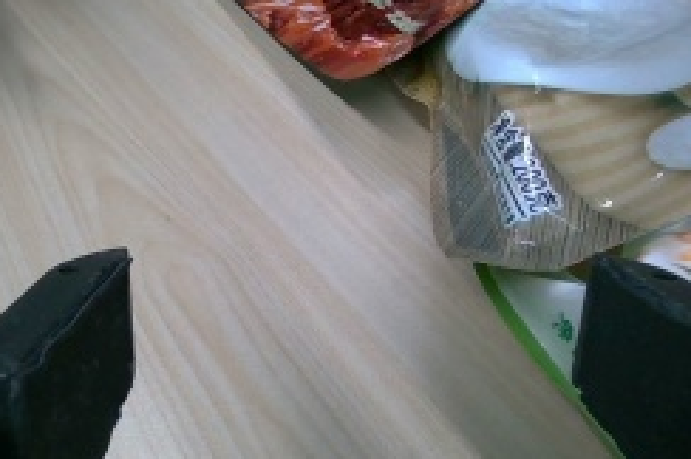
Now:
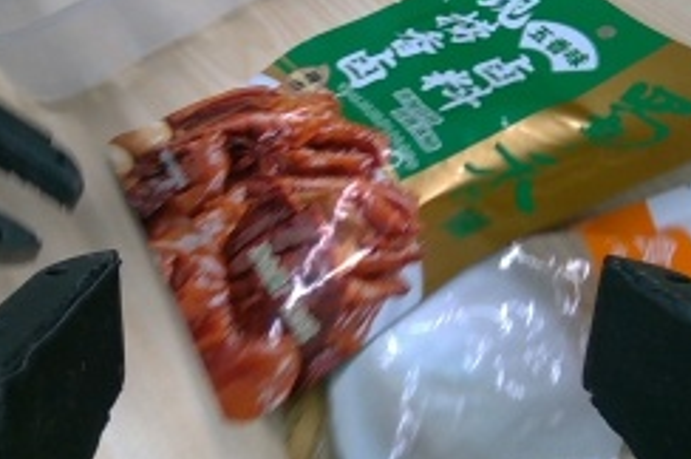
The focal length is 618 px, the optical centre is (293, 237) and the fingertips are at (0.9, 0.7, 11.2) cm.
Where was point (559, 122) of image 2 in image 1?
out of view
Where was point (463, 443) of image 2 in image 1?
[594, 42]
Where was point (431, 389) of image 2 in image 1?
[554, 15]
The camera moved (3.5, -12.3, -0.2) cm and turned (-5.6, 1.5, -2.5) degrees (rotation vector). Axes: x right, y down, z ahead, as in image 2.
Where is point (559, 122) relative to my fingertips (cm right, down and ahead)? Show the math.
Match in image 1: out of view, so can't triangulate
Depth ≈ 24.0 cm
Right of the camera = (x − centre x) × depth / focal length = (559 − 293) × 24.0 / 618 = 10.3 cm
Down from the camera = (y − centre y) × depth / focal length = (122 − 237) × 24.0 / 618 = -4.5 cm
Offset = (right, down, depth) − fingertips = (10.3, -4.5, 24.0) − (0.9, 0.7, 11.2) = (9.4, -5.2, 12.8) cm
Between the fingers? no
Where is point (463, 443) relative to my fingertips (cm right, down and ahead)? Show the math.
Match in image 1: (594, 42)
Lens distortion: small
With the camera's turn undone = (594, 42) rotated by (5.6, -1.5, 2.5) degrees = (594, -10)
Shift in y = -10 − 443 = -453 px
Pixels from centre = -10 − 237 = -247 px
Depth = (focal length × move down − pixels from centre × move ahead) / shift = (618 × (-12.3) − (-247) × (-0.2)) / (-453) = (-7601.4 − 49.4) / (-453) = -7650.8 / (-453) = 16.9 cm
Right of the camera = (x − centre x) × depth / focal length = (463 − 293) × 16.9 / 618 = 4.6 cm
Down from the camera = (y − centre y) × depth / focal length = (443 − 237) × 16.9 / 618 = 5.6 cm
Offset = (right, down, depth) − fingertips = (4.6, 5.6, 16.9) − (0.9, 0.7, 11.2) = (3.7, 4.9, 5.7) cm
Between the fingers? no
